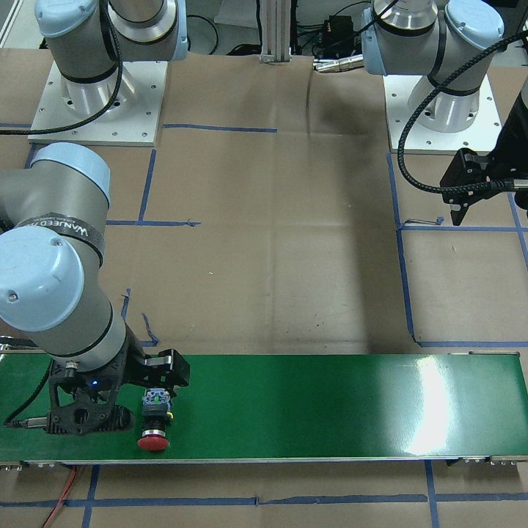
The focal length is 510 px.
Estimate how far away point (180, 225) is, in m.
0.959
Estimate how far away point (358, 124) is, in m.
1.105
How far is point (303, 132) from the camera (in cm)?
109.5
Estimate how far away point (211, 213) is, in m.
0.982
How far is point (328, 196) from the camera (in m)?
1.014
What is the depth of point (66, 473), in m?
0.737
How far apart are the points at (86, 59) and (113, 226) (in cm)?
31.5
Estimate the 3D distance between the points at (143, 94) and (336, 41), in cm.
142.1
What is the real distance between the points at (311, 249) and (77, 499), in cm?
54.0
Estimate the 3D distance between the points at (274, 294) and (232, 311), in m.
0.079
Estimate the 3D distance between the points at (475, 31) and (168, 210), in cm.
65.4
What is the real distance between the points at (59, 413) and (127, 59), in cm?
70.7
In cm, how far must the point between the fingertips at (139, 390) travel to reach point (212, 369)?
11.4
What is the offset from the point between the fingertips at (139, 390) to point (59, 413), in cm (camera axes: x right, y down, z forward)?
-2.1, -2.0, -17.6
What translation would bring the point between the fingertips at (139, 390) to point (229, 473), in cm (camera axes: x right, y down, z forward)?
11.0, 13.7, 6.7
